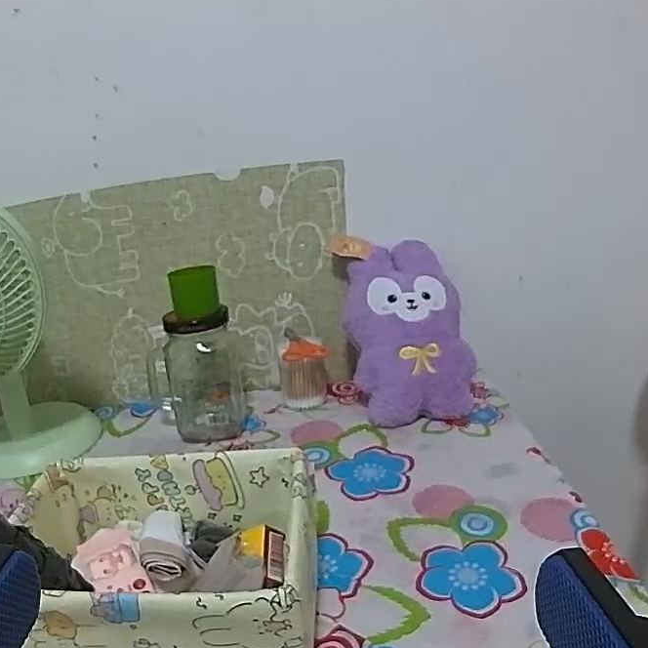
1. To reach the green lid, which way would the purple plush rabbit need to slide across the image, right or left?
left
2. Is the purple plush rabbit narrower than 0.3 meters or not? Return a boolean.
true
